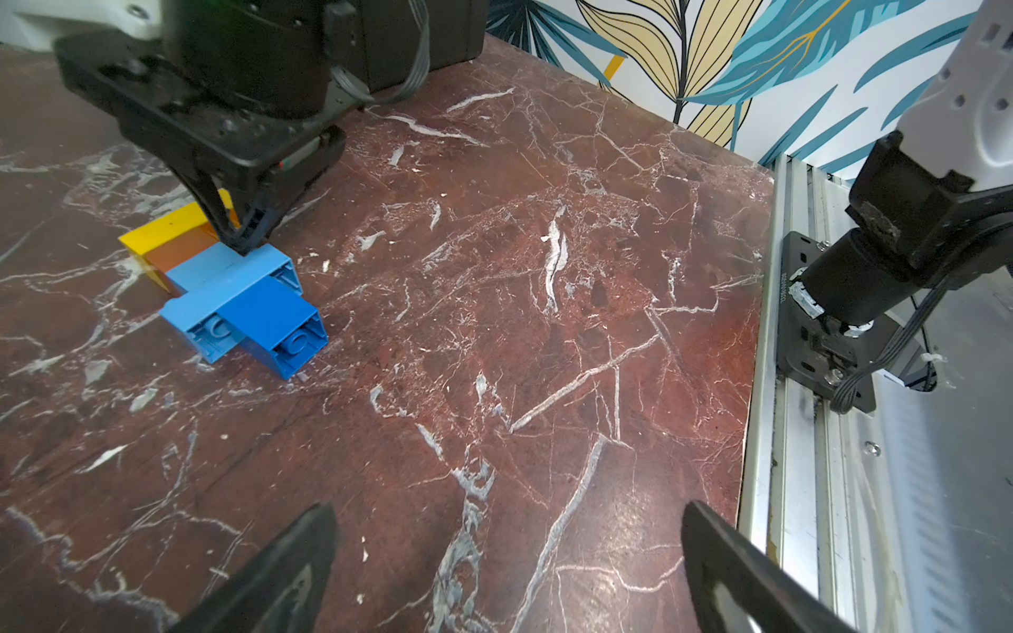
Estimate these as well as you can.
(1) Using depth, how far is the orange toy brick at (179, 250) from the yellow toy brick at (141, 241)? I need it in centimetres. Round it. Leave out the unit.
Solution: 2
